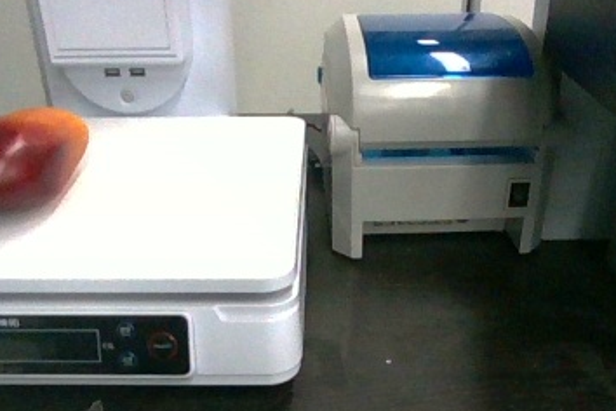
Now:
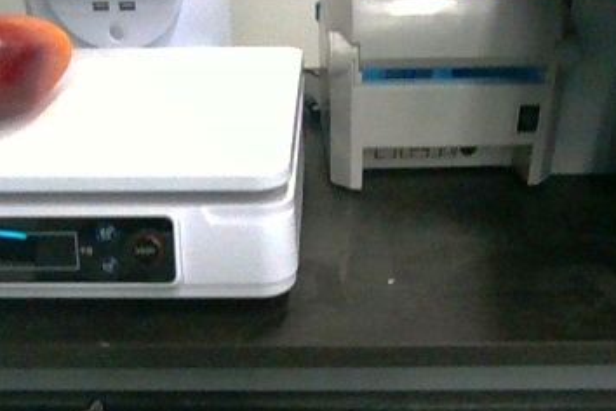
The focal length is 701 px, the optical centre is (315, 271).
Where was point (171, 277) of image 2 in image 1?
[185, 370]
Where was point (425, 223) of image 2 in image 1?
[421, 295]
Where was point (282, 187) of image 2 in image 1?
[288, 287]
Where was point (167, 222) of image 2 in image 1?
[183, 320]
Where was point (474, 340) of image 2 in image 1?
out of view
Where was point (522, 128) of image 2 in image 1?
[514, 203]
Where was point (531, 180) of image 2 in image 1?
[522, 249]
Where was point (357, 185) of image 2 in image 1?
[358, 254]
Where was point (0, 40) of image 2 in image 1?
[25, 141]
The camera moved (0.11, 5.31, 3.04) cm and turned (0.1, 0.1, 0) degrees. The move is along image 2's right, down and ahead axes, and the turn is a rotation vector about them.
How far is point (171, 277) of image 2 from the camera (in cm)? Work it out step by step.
Same point in image 1: (185, 370)
Lens distortion: small
Corrected for the turn = (185, 370) rotated by (-0.1, -0.1, 0) degrees = (184, 371)
Parallax in y = 371 − 277 = 94 px
Pixels from centre = 371 − 271 = 100 px
Depth = (focal length × move down − pixels from centre × move ahead) ÷ parallax = (701 × 5.31 − 100 × 3.04) ÷ 94 = (3722.31 − 304) ÷ 94 = 3418.31 ÷ 94 = 36.4 cm
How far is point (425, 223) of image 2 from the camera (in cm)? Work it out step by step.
Same point in image 1: (421, 295)
Lens distortion: small
Corrected for the turn = (421, 295) rotated by (-0.1, -0.1, 0) degrees = (420, 296)
Parallax in y = 296 − 223 = 73 px
Pixels from centre = 296 − 271 = 25 px
Depth = (focal length × move down − pixels from centre × move ahead) ÷ parallax = (701 × 5.31 − 25 × 3.04) ÷ 73 = (3722.31 − 76) ÷ 73 = 3646.31 ÷ 73 = 49.9 cm
